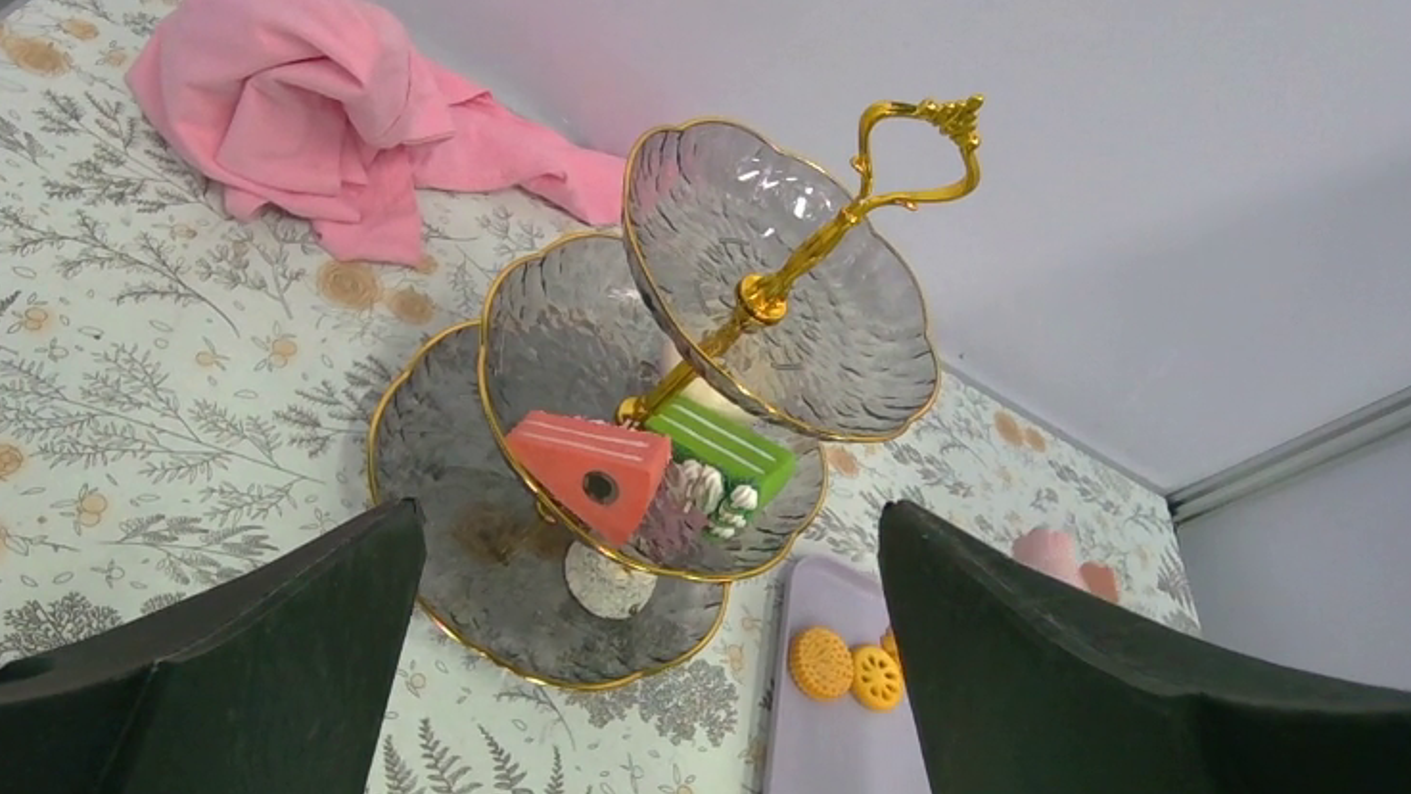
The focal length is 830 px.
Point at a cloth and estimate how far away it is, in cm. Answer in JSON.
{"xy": [292, 91], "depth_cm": 45.6}
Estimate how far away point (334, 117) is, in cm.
49.2
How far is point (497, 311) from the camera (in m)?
0.387
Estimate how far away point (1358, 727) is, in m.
0.048
